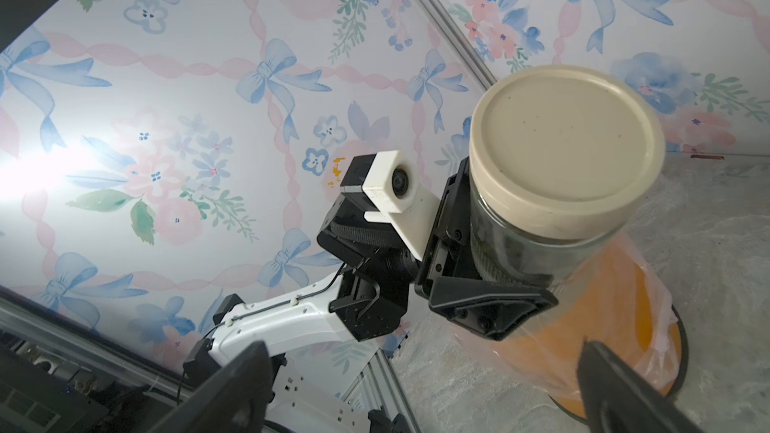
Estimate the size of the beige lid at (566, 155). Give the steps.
Actual size ~ 7.7 cm
Edges: (558, 239), (575, 67)
Apparent size = sqrt((575 - 558)**2 + (239 - 67)**2) = 173 px
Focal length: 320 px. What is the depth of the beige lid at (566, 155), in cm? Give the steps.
Depth = focal length * actual size / apparent size = 320 * 7.7 / 173 = 14.2 cm
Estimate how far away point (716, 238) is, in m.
0.50
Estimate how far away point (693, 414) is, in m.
0.40
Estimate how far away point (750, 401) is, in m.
0.37
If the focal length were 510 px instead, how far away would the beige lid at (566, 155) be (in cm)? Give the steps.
Depth = focal length * actual size / apparent size = 510 * 7.7 / 173 = 22.7 cm
